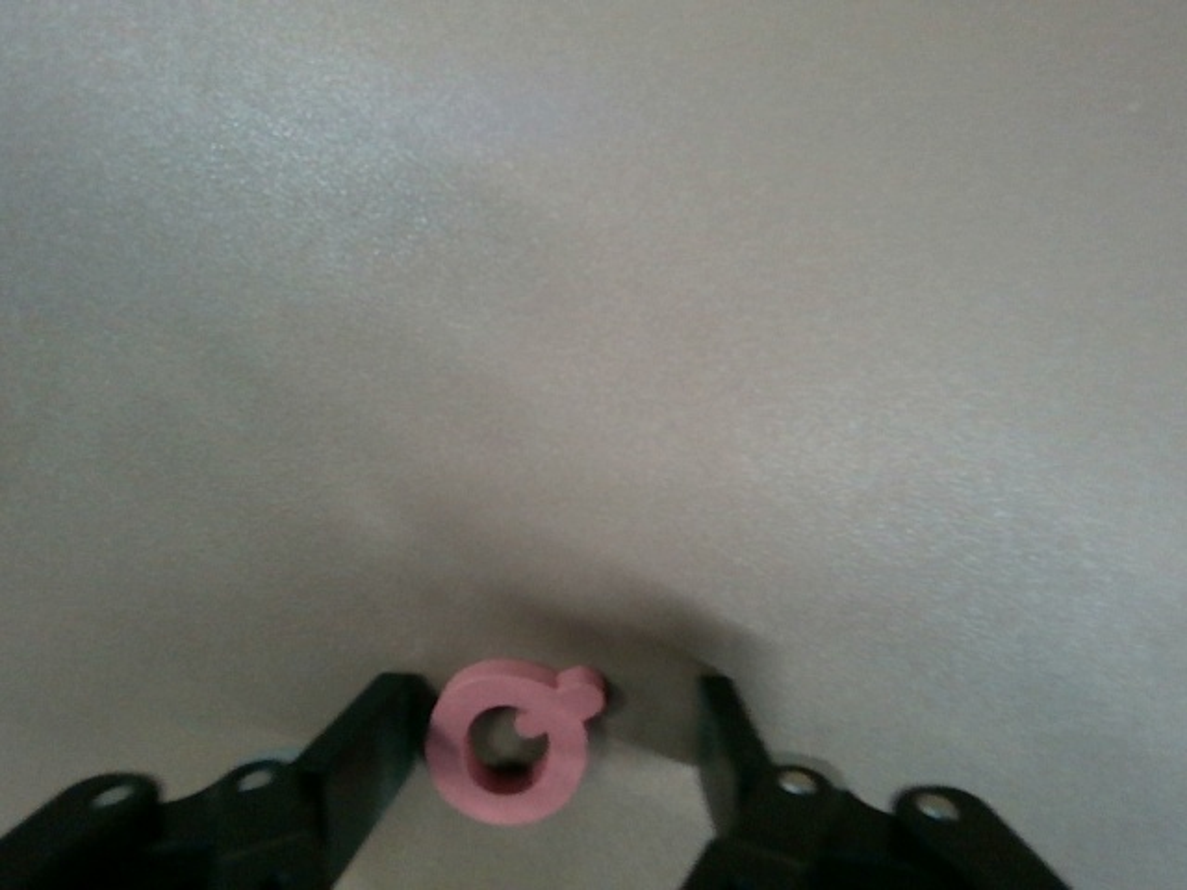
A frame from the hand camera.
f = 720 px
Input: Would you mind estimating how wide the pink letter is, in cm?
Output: 3.2
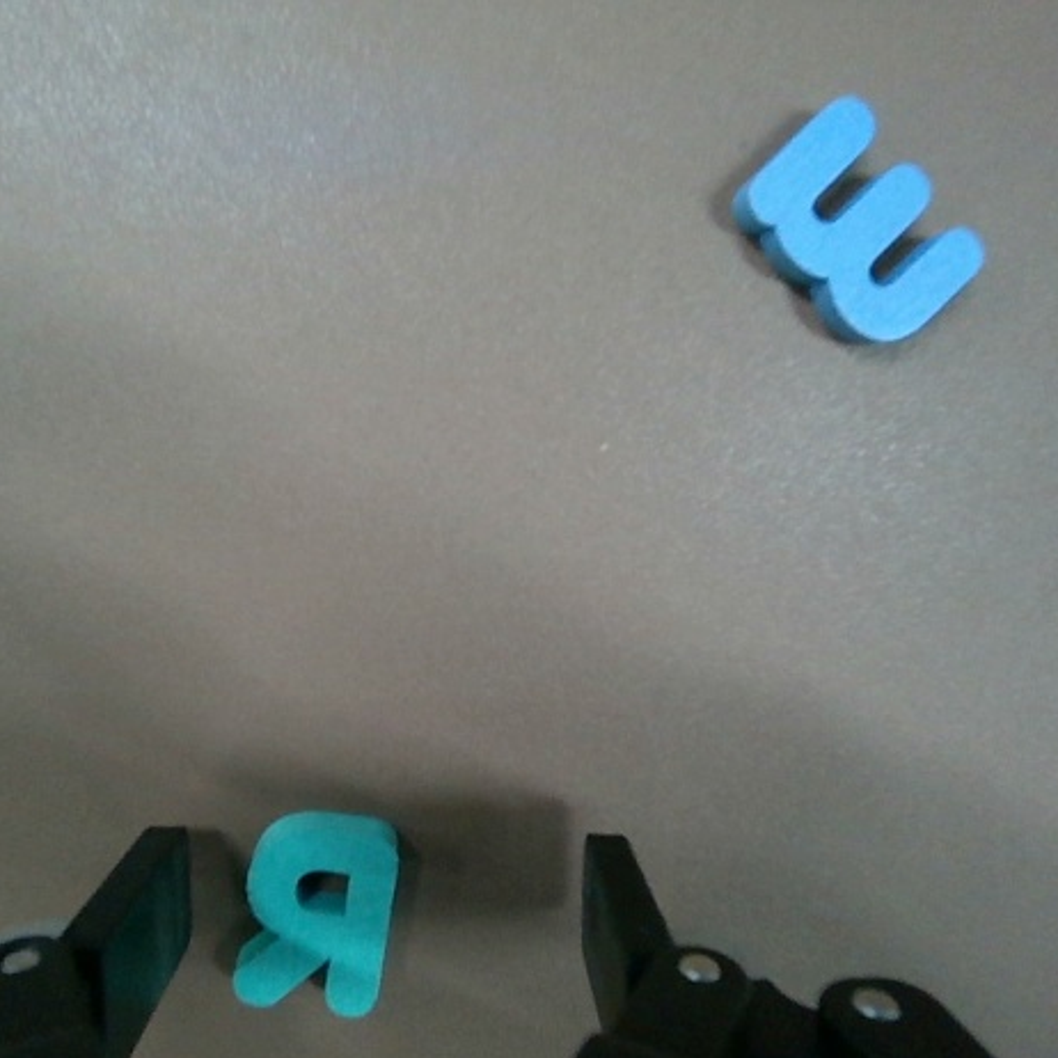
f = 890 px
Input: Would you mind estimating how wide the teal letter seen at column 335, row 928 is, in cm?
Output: 2.4
